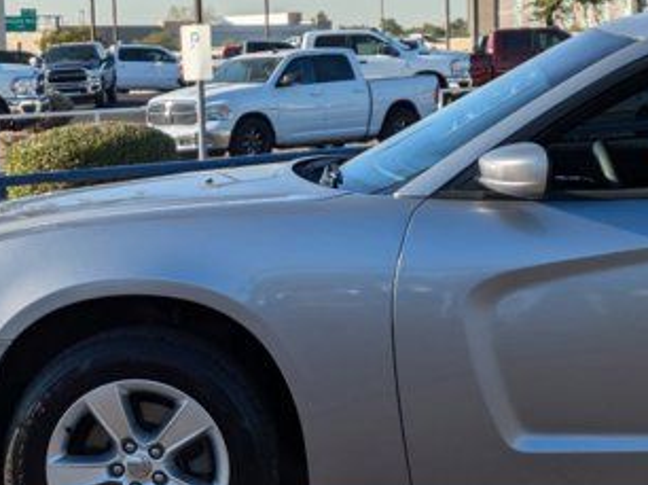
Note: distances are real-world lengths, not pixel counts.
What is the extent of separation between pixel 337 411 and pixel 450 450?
343 millimetres

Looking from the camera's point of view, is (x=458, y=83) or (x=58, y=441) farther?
(x=458, y=83)

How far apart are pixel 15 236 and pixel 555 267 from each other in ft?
5.38

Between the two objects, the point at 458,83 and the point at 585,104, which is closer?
the point at 585,104

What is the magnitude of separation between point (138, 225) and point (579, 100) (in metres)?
1.38

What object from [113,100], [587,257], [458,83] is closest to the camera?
[587,257]

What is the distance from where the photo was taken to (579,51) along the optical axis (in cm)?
496

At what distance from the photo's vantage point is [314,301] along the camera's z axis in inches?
176

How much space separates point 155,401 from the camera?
4584mm

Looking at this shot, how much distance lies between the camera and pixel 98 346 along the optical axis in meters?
4.57

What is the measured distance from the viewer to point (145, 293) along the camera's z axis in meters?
4.54

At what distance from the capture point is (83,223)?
4711 mm

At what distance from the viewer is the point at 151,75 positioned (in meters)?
48.3

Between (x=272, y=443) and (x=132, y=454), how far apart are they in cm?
42

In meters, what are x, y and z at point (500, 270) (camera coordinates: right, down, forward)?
(0.50, 0.08, 4.43)

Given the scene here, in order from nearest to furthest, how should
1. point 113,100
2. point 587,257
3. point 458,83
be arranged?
point 587,257 < point 458,83 < point 113,100

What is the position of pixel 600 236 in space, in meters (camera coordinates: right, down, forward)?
(0.79, -0.02, 4.46)

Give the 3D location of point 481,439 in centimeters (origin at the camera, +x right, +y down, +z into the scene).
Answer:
(46, 57, 446)

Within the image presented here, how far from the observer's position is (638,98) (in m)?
4.90

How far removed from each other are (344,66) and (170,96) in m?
3.02

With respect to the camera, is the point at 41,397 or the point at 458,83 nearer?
the point at 41,397

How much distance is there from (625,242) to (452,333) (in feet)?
1.82

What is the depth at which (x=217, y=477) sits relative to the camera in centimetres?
456
